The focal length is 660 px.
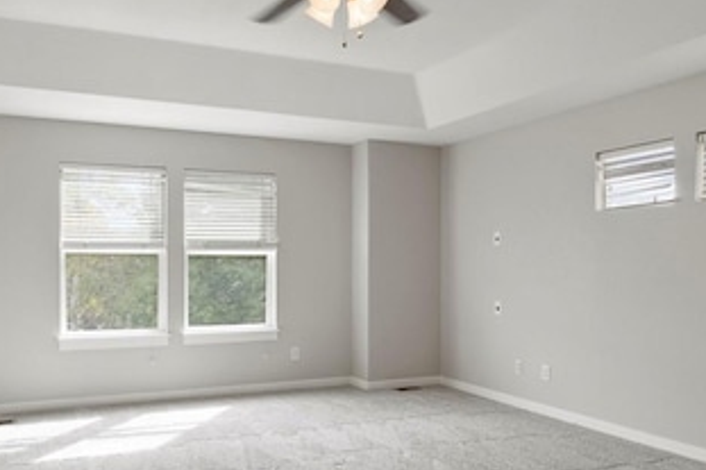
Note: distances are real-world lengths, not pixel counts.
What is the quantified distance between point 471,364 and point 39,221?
4.15 meters

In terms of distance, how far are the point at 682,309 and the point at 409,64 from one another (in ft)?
8.70

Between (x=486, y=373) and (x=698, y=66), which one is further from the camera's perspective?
(x=486, y=373)

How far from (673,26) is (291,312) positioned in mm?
3967

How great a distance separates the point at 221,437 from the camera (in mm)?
4624

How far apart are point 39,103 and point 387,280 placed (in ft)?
11.6

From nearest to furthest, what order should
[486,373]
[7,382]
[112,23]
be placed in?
[112,23] < [7,382] < [486,373]

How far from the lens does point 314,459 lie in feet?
13.7

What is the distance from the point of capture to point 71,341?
537 cm

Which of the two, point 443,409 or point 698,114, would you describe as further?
point 443,409

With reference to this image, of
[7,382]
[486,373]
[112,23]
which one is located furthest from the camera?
[486,373]

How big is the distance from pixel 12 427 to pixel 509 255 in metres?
4.34

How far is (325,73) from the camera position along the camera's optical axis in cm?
535

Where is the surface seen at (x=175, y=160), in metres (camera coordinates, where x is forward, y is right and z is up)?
(5.90, -1.63, 0.68)

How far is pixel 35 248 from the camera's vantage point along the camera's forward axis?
5269 mm

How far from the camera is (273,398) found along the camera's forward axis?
19.6ft

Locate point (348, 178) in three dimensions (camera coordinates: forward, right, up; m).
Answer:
(6.80, -0.08, 0.57)

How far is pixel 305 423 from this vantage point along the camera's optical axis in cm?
508

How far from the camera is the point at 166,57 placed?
469 centimetres

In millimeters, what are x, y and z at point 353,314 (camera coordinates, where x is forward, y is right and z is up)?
(6755, -32, -815)

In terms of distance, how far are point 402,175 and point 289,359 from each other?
2.14m

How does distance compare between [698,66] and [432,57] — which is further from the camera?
[432,57]

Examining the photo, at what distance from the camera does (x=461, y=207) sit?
6631 millimetres
